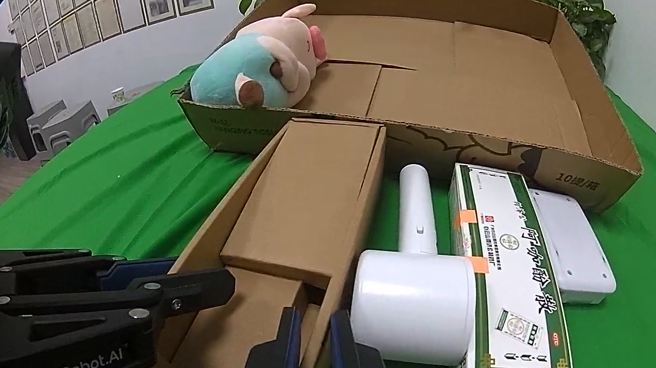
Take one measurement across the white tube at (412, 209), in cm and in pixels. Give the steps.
Actual span: about 2.2 cm
Opposite edges: (399, 209), (432, 209)
Span in the image = 432 - 399 = 33 px
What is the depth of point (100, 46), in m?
1.576
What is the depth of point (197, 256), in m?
0.166
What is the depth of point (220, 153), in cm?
34.4
